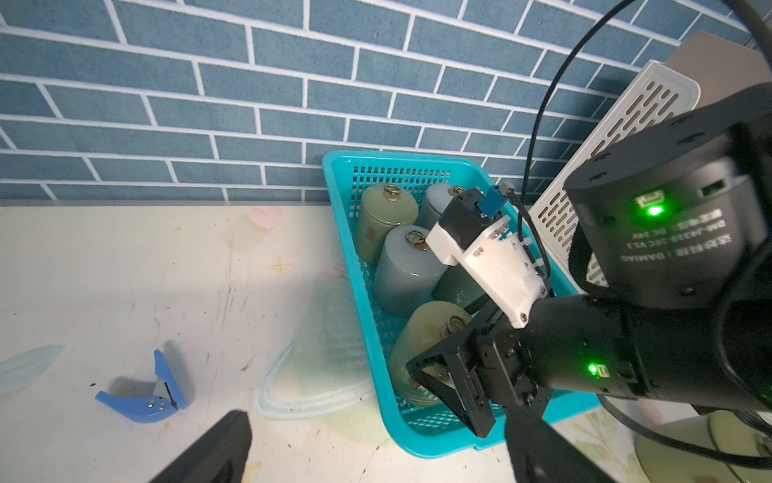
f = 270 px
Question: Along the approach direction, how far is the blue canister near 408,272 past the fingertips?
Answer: 20.2 cm

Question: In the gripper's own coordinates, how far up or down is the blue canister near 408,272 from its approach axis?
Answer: 6.4 cm down

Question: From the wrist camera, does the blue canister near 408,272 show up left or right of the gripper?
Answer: Right

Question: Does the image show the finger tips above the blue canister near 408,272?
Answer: No

